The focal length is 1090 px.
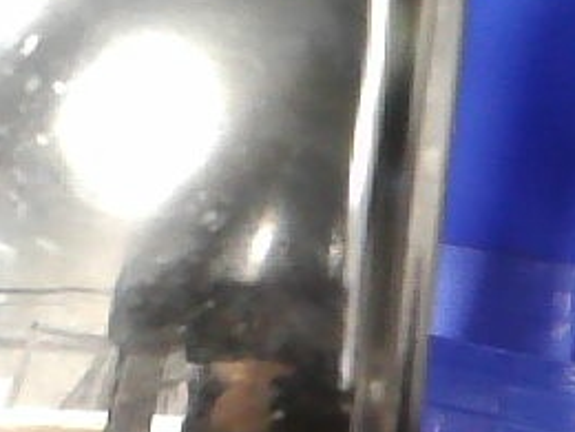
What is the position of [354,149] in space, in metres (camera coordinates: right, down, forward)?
(0.009, -0.009, 0.143)

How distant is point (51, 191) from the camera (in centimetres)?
16.0

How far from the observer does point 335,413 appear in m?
0.138

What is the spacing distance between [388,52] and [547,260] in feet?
1.785

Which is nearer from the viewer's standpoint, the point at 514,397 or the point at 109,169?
the point at 109,169

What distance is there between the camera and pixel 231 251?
0.488ft

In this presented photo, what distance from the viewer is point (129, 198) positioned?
6.08 inches

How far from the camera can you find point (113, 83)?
155 millimetres

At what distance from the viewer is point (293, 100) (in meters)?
0.144

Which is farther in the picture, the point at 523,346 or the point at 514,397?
the point at 523,346

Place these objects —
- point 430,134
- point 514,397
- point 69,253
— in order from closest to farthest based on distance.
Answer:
point 430,134, point 69,253, point 514,397

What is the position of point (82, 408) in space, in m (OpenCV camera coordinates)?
(-0.030, 0.028, 0.163)

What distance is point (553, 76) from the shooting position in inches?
23.80

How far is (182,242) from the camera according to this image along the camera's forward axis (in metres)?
0.151

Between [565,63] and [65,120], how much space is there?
482 millimetres

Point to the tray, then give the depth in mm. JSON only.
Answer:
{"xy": [82, 169], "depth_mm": 157}

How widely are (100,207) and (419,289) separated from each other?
5.4cm

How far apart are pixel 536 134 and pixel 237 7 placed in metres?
0.503
